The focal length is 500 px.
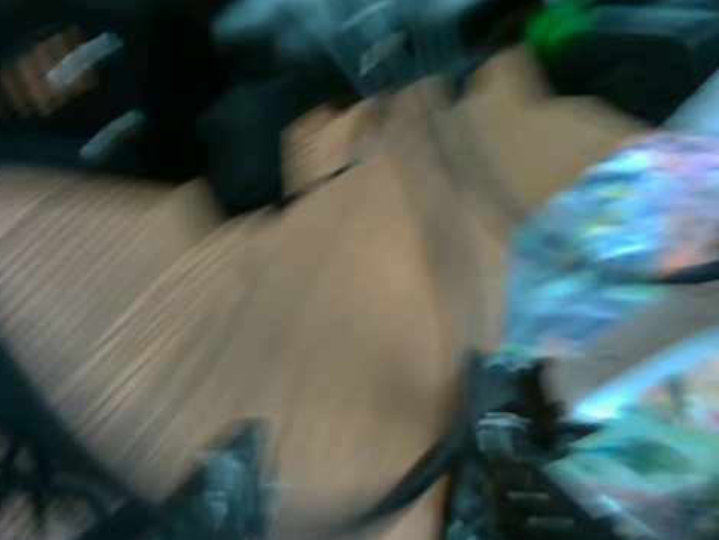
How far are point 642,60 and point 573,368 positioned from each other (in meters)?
0.349

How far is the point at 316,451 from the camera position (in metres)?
0.470

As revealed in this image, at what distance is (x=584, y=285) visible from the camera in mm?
1058

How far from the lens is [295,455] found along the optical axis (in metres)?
0.454

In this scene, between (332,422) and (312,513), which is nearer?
(312,513)

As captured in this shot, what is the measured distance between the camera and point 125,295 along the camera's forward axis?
0.445 metres

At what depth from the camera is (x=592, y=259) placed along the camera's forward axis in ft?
3.338

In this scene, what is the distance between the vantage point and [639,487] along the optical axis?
4.648 feet

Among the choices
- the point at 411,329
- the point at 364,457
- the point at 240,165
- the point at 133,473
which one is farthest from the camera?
the point at 411,329

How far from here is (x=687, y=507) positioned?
141.0cm

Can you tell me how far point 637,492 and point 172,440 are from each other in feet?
4.995

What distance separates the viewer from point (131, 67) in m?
0.134

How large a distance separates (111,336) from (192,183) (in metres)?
0.320

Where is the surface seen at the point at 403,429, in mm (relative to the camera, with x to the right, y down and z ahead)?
(49, 177, 546)

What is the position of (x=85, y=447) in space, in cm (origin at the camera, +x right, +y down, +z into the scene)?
(-19.7, 12.9, 36.2)

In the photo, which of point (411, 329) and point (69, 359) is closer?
point (69, 359)

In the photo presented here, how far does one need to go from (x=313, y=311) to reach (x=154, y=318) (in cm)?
17.6

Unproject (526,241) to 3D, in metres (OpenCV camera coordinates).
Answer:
(0.356, -0.061, 1.036)

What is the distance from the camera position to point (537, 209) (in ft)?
3.231

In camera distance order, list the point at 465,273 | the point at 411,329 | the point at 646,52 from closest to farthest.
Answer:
1. the point at 646,52
2. the point at 411,329
3. the point at 465,273

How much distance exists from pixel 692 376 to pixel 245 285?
3.660ft

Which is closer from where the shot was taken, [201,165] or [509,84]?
[201,165]

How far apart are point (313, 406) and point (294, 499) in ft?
0.300
